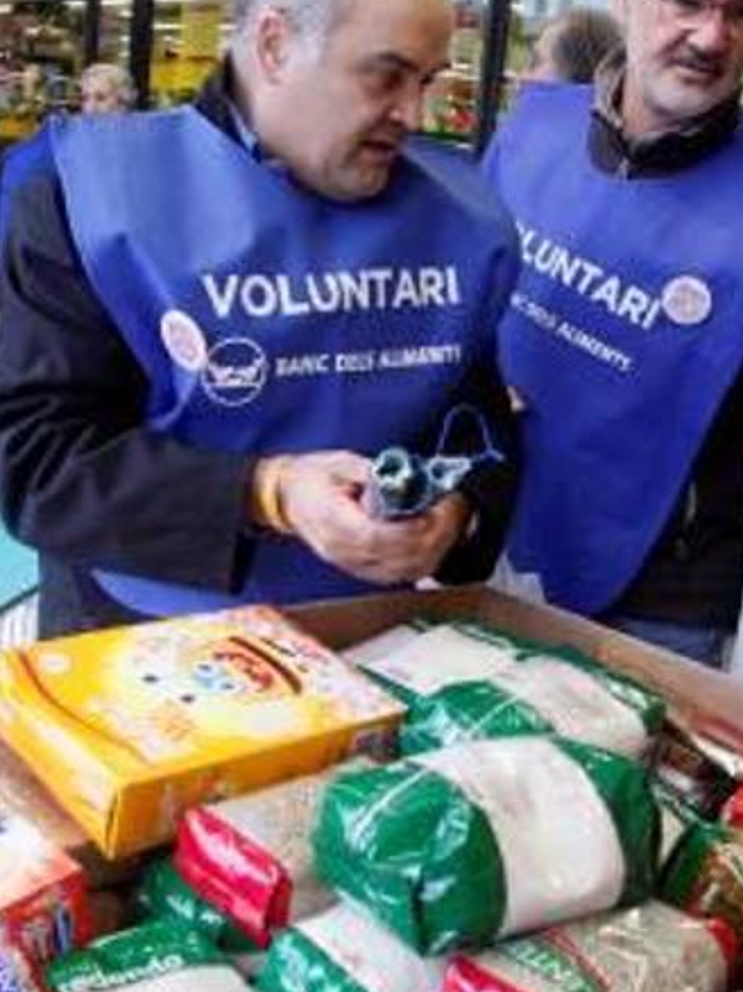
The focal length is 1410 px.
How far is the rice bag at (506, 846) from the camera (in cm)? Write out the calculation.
Edges: (318, 881), (656, 799)
Physical span ≈ 19.4 cm
Span in pixels = √((656 - 318)² + (881 - 799)²) = 348 px
Distance = focal length × physical span / span in pixels = 1410 × 19.4 / 348 = 78.6 cm
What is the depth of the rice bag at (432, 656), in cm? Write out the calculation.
Edges: (343, 654), (521, 647)
Physical span ≈ 13.8 cm
Span in pixels = √((521 - 343)² + (654 - 647)²) = 178 px
Distance = focal length × physical span / span in pixels = 1410 × 13.8 / 178 = 109.3 cm
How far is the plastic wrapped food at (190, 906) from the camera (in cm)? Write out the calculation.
Edges: (143, 870), (253, 975)
Physical span ≈ 9.0 cm
Span in pixels = √((253 - 143)² + (975 - 870)²) = 152 px
Distance = focal length × physical span / span in pixels = 1410 × 9.0 / 152 = 83.5 cm
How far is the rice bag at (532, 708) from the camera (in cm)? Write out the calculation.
Edges: (410, 705), (664, 710)
Physical span ≈ 17.6 cm
Span in pixels = √((664 - 410)² + (710 - 705)²) = 254 px
Distance = focal length × physical span / span in pixels = 1410 × 17.6 / 254 = 97.7 cm
